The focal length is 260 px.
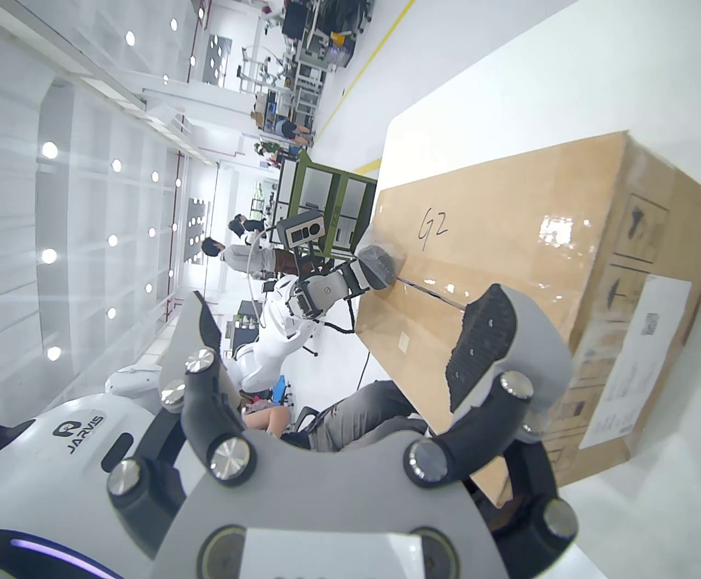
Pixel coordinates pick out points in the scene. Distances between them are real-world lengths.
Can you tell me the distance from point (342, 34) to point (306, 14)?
0.60m

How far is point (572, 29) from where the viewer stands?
28.1 centimetres

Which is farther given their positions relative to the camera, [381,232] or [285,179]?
[285,179]

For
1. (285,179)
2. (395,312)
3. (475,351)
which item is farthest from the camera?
(285,179)

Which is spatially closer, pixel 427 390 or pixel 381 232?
pixel 427 390

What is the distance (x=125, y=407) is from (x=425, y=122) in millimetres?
839

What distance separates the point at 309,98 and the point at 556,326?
245.23 inches

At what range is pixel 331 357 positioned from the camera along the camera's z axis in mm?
2868

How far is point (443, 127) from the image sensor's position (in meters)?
0.53

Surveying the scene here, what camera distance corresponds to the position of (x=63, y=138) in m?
3.40

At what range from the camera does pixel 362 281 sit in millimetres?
346

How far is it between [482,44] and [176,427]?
2029 millimetres

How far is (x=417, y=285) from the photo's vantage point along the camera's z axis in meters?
0.29

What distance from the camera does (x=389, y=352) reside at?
0.33 meters

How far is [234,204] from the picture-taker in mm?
6277

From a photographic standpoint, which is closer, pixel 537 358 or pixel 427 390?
pixel 537 358

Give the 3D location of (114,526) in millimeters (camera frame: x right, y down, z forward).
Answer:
(-293, 320, 295)

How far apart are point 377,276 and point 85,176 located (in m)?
5.64

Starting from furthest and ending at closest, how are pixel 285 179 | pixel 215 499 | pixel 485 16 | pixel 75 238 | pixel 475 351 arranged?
pixel 75 238 > pixel 285 179 > pixel 485 16 > pixel 475 351 > pixel 215 499

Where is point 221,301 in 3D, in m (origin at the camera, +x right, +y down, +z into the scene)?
(-2.820, 0.551, 6.047)

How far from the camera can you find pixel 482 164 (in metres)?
0.21

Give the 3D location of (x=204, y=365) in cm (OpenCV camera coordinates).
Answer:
(-4.3, 2.7, 8.0)

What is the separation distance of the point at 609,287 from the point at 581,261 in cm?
1.8
